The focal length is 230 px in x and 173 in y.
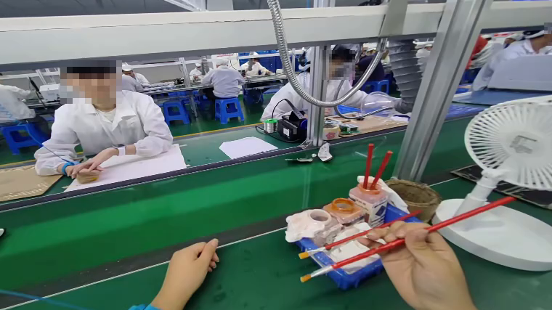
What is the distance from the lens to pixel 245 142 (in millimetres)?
966

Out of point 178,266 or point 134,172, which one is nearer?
point 178,266

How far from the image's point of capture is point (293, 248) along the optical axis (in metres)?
0.45

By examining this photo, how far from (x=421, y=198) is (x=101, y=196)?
82.3 cm

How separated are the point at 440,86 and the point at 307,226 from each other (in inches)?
16.23

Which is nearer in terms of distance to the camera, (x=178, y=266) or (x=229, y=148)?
(x=178, y=266)

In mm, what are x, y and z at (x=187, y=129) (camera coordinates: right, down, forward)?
(-1897, -717, 4528)

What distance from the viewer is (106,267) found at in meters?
0.38

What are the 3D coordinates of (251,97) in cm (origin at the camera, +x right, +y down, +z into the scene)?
(-67.1, -199.8, 579.3)

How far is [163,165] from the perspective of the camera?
76.3cm

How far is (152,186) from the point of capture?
2.170 ft

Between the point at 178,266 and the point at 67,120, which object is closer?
the point at 178,266

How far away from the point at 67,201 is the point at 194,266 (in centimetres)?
50.1

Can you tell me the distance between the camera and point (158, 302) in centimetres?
29.4

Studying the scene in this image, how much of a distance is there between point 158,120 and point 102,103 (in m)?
0.24

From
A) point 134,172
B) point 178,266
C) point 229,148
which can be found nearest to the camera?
point 178,266

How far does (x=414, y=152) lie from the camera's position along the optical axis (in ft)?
1.87

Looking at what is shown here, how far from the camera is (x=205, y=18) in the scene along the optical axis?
0.788ft

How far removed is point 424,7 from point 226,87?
11.961 ft

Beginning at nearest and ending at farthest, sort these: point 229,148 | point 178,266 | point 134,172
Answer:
point 178,266 → point 134,172 → point 229,148

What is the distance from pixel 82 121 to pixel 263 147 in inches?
29.96

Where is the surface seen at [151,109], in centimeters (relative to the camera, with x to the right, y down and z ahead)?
(-53.6, -25.8, 87.6)

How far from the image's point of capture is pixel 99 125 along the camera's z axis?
32.28 inches
